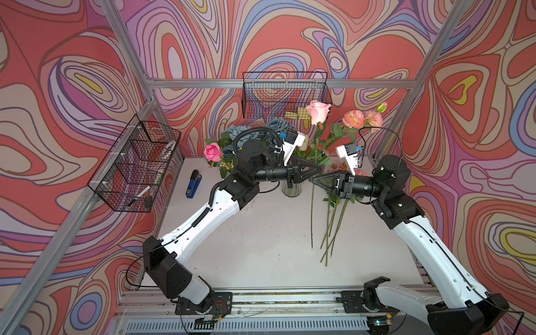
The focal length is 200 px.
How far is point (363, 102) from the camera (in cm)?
102.4
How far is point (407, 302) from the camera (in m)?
0.530
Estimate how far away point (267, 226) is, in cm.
94.6
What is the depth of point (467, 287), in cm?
39.4
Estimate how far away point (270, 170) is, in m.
0.545
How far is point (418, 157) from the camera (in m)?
0.920
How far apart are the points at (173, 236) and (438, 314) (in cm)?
57.5
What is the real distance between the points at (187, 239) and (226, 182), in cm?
16.1
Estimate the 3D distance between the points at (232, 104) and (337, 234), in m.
0.790
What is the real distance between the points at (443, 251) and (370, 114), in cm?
45.8
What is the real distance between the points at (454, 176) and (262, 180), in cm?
70.8
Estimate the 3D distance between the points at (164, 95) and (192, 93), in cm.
13.3
